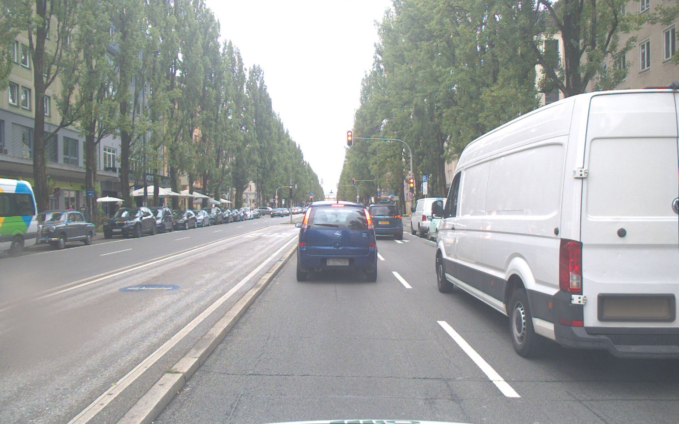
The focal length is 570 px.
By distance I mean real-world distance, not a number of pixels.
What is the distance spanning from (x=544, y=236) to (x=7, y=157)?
124 feet

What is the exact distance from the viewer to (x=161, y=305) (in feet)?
26.6

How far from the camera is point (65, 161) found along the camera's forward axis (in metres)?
46.7

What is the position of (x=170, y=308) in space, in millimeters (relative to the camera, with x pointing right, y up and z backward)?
(-2409, -1322, -7883)

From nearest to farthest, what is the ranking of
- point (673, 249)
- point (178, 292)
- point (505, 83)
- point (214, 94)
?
point (673, 249)
point (178, 292)
point (505, 83)
point (214, 94)

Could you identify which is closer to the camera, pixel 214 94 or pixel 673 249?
pixel 673 249

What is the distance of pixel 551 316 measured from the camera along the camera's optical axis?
17.2 ft

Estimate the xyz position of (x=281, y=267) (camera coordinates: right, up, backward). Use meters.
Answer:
(-1.51, -1.34, -13.64)

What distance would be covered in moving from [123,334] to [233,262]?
808 centimetres

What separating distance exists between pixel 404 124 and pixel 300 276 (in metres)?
47.9

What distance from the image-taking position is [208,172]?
74265 mm

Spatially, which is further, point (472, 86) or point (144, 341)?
point (472, 86)

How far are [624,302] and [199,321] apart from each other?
15.3ft

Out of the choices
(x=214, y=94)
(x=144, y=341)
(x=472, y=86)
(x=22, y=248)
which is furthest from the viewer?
(x=214, y=94)

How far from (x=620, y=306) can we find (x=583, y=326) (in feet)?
1.16

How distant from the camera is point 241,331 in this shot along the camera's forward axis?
696 cm

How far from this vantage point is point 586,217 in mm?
4869

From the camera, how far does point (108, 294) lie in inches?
356

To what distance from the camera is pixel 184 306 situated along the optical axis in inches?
317

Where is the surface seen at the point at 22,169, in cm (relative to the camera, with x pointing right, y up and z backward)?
(-2211, 255, -3917)

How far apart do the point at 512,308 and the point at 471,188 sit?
239 centimetres

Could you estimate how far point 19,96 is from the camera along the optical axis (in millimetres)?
40503

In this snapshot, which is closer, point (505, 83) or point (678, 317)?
point (678, 317)
